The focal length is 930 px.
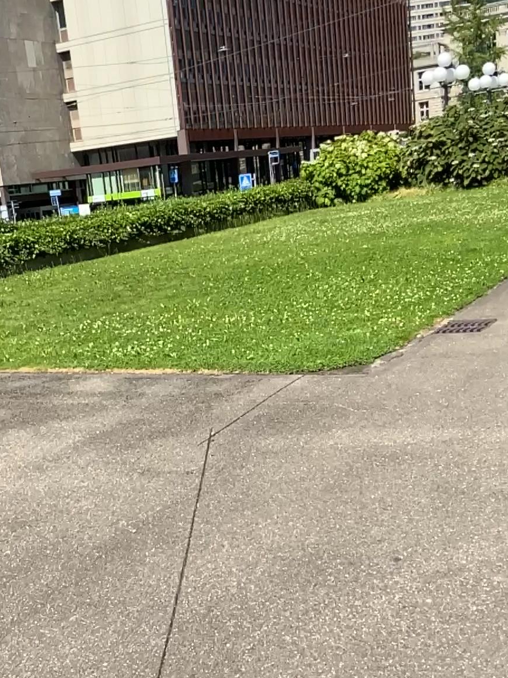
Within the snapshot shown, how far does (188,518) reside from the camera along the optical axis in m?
3.91

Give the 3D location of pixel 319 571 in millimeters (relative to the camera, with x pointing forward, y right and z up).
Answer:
(3265, 234, -822)

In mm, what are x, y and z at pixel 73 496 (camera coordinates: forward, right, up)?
(4354, -855, -748)

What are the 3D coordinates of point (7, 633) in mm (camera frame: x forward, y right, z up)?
(3045, -829, -990)

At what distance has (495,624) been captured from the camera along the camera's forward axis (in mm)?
2767

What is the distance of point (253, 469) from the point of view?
4479 mm

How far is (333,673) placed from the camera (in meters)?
2.60

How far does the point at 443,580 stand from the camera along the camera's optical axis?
10.2 feet

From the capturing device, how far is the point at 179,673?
2.68 m

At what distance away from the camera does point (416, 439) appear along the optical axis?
470cm

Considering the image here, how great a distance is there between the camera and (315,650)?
2730 mm

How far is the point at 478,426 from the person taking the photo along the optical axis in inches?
189
